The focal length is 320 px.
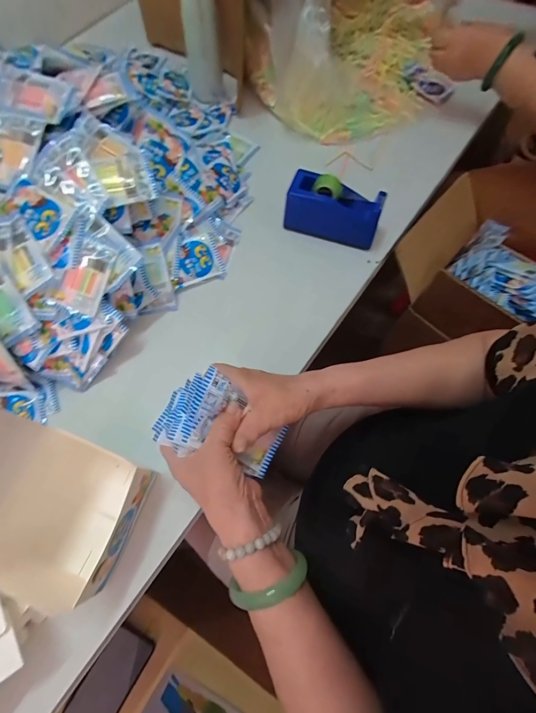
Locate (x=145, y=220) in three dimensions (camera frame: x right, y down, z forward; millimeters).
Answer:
(-181, -194, 475)

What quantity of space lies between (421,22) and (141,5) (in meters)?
0.60

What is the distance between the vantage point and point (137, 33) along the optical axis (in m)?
0.78

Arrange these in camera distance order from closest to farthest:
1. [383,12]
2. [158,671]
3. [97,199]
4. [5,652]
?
[5,652], [97,199], [158,671], [383,12]

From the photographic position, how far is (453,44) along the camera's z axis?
2.015ft

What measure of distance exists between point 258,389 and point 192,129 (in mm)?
586

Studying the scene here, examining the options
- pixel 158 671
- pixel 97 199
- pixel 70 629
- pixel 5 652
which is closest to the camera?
pixel 5 652

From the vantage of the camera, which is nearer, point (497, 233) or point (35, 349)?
point (35, 349)

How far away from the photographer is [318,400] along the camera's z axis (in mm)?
338

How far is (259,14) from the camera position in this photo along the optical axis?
26.31 inches

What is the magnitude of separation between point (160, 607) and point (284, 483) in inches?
12.43

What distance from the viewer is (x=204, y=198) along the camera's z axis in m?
0.54

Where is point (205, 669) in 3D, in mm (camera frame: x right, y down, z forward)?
(-106, 530, 477)

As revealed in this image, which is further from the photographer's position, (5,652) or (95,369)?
(95,369)

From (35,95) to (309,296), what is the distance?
0.46 m

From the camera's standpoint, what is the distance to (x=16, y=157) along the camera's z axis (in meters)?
0.42

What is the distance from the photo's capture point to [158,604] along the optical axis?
51.0 cm

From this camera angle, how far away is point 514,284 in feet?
2.03

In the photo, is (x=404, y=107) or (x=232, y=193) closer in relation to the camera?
(x=232, y=193)

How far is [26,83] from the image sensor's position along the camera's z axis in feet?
1.44

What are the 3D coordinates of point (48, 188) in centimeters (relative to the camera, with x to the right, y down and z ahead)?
(-28.1, -21.0, 41.0)

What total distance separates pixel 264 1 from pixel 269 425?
30.63 inches

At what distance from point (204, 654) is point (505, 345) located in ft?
2.10
